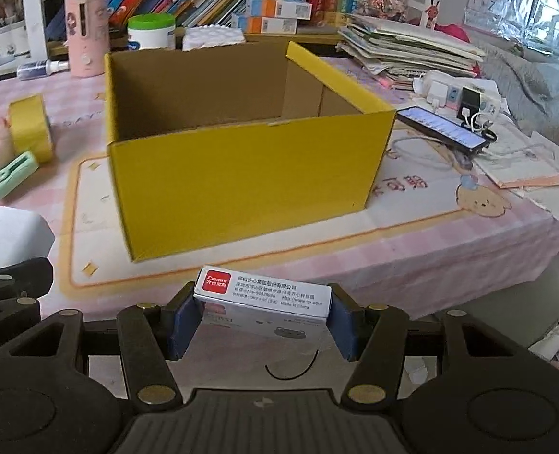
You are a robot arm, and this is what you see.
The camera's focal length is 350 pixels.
farther-by pixel (533, 10) vs pixel (78, 440): 111.2cm
farther-by pixel (529, 245) vs pixel (381, 379): 38.7cm
farther-by pixel (266, 195) vs pixel (186, 155): 6.1cm
viewer distance to pixel (316, 394): 5.9cm
straight-line distance pixel (186, 155) to pixel (381, 379): 20.6cm
pixel (78, 440) / pixel (533, 10) distance: 197.6cm
